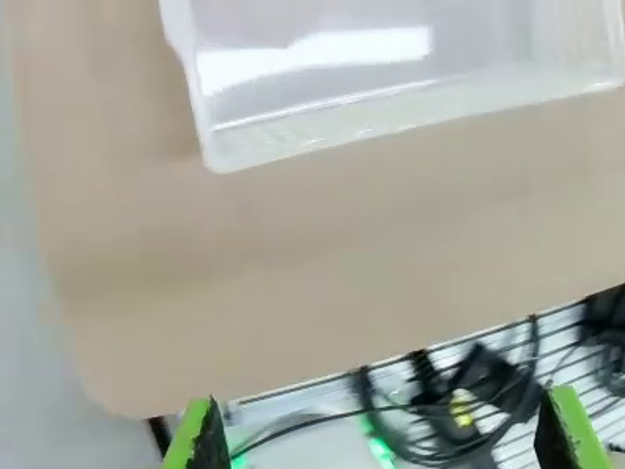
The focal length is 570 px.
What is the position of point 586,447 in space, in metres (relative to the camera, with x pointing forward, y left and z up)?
(0.099, -0.054, -0.043)

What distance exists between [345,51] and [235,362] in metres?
0.222

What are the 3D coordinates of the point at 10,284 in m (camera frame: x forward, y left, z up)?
(1.121, 0.661, -0.107)

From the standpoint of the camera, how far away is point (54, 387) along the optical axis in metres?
1.206

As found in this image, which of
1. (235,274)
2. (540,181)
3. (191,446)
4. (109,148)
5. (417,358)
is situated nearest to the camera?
(191,446)

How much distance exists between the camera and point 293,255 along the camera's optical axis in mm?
380

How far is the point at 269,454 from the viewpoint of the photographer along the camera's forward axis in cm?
55.4

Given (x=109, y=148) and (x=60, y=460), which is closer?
(x=109, y=148)

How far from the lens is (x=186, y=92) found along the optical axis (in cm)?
33.2

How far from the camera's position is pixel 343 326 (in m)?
0.406

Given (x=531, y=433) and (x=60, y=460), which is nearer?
(x=531, y=433)

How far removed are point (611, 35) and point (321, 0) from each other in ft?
0.650

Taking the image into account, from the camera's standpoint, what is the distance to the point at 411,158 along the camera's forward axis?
0.390m

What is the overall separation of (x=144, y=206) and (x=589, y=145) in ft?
1.174

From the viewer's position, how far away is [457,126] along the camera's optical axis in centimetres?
39.5

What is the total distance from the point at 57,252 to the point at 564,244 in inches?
15.54

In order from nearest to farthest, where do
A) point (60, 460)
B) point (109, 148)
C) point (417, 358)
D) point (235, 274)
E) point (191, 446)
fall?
point (191, 446)
point (109, 148)
point (235, 274)
point (417, 358)
point (60, 460)

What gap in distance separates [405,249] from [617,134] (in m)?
0.230

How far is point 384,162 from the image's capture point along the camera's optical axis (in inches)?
15.15

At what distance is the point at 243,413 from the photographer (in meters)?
0.553

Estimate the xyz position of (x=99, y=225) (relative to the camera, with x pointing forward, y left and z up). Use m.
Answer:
(0.335, 0.131, 0.005)

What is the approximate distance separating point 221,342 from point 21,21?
0.242 metres

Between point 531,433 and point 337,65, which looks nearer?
point 337,65
